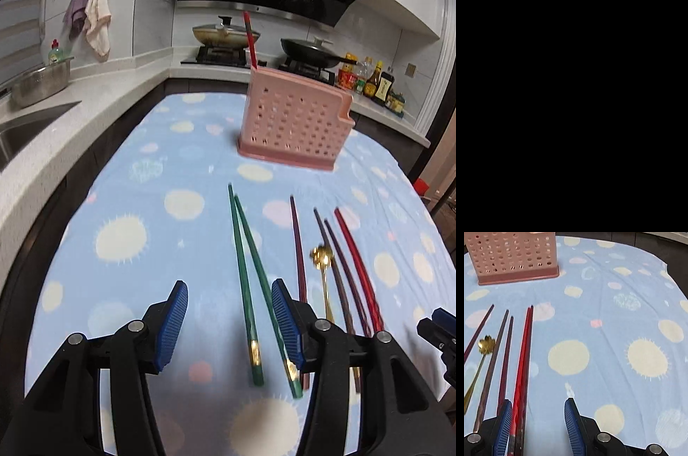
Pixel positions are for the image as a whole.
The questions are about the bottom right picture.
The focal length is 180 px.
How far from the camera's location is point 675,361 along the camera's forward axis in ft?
0.734

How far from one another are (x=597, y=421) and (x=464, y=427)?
5.67 inches

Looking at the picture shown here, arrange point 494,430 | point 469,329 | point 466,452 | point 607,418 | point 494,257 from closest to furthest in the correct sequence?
point 466,452 → point 494,430 → point 607,418 → point 469,329 → point 494,257

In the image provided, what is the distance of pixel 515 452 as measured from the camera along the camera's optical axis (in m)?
0.137

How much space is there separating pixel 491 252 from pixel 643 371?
0.341m

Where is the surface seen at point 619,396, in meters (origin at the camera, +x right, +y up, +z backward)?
(0.050, -0.056, -0.187)

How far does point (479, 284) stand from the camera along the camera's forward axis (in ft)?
1.128

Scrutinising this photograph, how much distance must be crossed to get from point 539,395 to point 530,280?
10.13 inches

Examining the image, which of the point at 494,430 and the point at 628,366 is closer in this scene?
the point at 494,430

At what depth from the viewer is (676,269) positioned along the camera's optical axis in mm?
828

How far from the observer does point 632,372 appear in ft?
0.684

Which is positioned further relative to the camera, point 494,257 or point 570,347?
point 494,257

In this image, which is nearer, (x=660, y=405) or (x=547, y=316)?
(x=660, y=405)

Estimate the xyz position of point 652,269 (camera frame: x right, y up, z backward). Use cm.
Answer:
(21.8, 20.4, -42.3)

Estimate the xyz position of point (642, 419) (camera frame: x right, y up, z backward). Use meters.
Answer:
(0.075, -0.077, -0.169)

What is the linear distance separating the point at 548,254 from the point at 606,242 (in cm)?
29.6

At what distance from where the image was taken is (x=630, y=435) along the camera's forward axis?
157 mm

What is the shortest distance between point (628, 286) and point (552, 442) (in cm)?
31.6

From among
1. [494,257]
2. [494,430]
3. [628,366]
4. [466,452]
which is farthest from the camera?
[494,257]

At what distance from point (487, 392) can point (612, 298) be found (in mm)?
251

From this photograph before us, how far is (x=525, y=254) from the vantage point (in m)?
0.307

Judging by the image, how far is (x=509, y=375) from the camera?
0.196 metres

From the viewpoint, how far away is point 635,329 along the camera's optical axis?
25.9 cm
